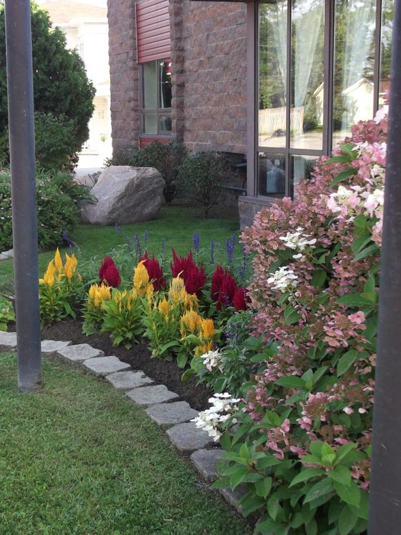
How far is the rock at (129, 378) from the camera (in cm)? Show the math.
Edges: (105, 376), (153, 382)
True size: about 29.6 cm
Size in pixels = sqrt((153 - 105)^2 + (382 - 376)^2) = 48 px
Focal length: about 710 px
Depth = focal length * true size / size in pixels = 710 * 29.6 / 48 = 437.8 cm
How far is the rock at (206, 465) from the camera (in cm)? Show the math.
Edges: (189, 458), (220, 458)
True size: about 13.6 cm
Size in pixels = 220 - 189 = 31 px
Depth = focal length * true size / size in pixels = 710 * 13.6 / 31 = 311.5 cm
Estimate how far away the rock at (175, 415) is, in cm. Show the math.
Edges: (151, 419), (198, 411)
True size: about 25.2 cm
Size in pixels = sqrt((198 - 151)^2 + (419 - 411)^2) = 48 px
Depth = focal length * true size / size in pixels = 710 * 25.2 / 48 = 372.8 cm
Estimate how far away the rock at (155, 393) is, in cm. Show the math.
Edges: (129, 398), (174, 392)
True size: about 25.5 cm
Size in pixels = sqrt((174 - 129)^2 + (398 - 392)^2) = 45 px
Depth = focal length * true size / size in pixels = 710 * 25.5 / 45 = 402.3 cm
